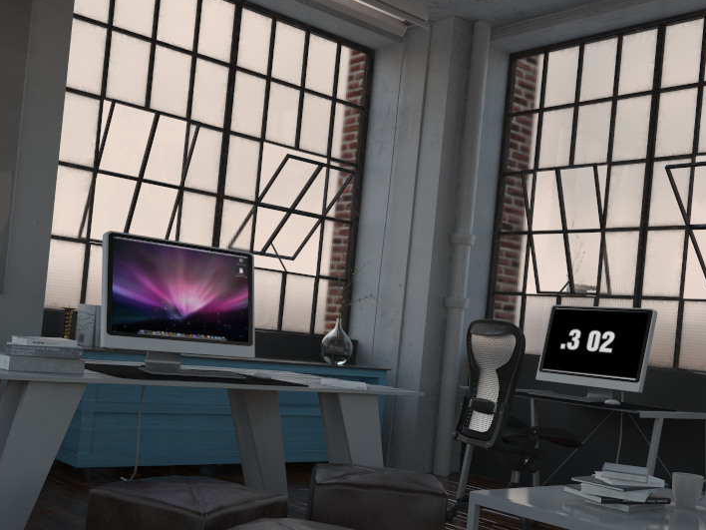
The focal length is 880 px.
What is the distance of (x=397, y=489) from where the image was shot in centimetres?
297

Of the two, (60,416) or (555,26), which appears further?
(555,26)

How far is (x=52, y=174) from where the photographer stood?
5.03m

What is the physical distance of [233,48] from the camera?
6.20 meters

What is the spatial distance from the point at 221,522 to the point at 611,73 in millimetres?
4734

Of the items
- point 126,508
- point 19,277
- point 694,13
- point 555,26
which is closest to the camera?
point 126,508

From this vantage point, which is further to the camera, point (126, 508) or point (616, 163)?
point (616, 163)

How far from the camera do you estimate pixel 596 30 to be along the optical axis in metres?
6.20

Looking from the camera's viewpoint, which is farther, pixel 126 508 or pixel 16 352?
pixel 16 352

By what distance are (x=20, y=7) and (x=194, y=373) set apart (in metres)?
2.60

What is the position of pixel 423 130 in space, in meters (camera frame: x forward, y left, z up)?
(6.52, -0.51, 0.98)

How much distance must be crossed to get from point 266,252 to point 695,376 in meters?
3.19

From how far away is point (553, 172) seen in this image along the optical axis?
623 cm

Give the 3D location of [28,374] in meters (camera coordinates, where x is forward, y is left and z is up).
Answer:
(2.90, 1.08, -0.36)

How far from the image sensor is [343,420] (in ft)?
12.7

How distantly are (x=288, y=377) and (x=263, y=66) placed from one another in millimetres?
2931

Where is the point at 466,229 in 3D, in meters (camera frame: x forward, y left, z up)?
(6.35, -0.81, 0.25)

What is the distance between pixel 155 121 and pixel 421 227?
2005 millimetres

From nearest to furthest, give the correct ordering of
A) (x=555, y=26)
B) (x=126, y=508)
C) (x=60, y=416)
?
(x=126, y=508), (x=60, y=416), (x=555, y=26)

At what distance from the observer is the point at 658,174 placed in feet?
19.0

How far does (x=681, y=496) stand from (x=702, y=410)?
94.5 inches

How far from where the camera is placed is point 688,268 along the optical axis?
33566 millimetres

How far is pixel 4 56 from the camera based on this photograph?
15.9 feet
